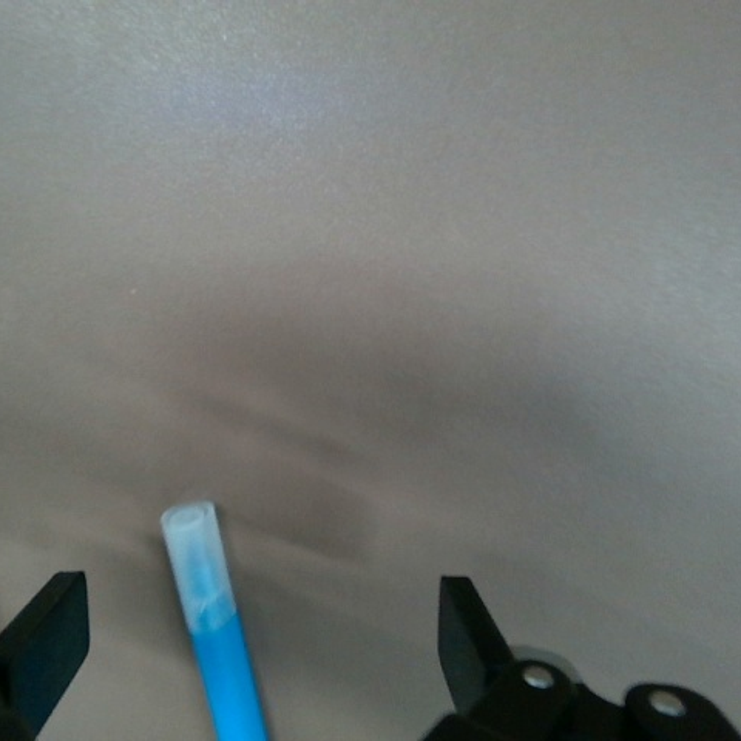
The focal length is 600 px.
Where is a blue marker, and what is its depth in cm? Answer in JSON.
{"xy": [190, 525], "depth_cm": 17.3}
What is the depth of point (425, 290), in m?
0.157
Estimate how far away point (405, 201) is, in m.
0.151
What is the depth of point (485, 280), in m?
0.156
